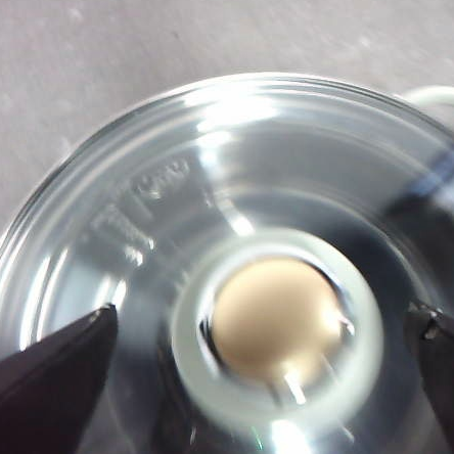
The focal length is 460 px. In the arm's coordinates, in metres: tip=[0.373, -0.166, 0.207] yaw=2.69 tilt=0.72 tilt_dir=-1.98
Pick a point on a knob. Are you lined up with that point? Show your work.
Knob: pixel (276, 318)
Going straight down, the gripper lands at: (264, 322)
Error right in the picture ≈ 0.004 m
Error up in the picture ≈ 0.002 m
Picture right, in the arm's axes = (cos(yaw), sin(yaw)) = (cos(2.69), sin(2.69)) = (-0.900, 0.436)
Picture up, in the arm's axes = (-sin(yaw), cos(yaw)) = (-0.436, -0.900)
Move = error right × picture right + error up × picture up = 0.004 × (-0.900, 0.436) + 0.002 × (-0.436, -0.900) = (-0.004, 0.000) m
Goal = tip + move = (0.373, -0.166) + (-0.004, 0.000) = (0.369, -0.166) m
Distance to move = √((-0.004)² + 0.000²) = 0.004 m
Lined up (within 0.02 m)? 0.004 < 0.02, so yes
